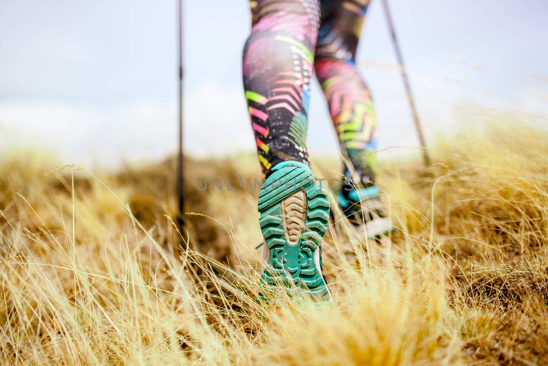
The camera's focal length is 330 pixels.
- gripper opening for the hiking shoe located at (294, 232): 9.2 centimetres
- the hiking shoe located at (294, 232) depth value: 48.0 centimetres
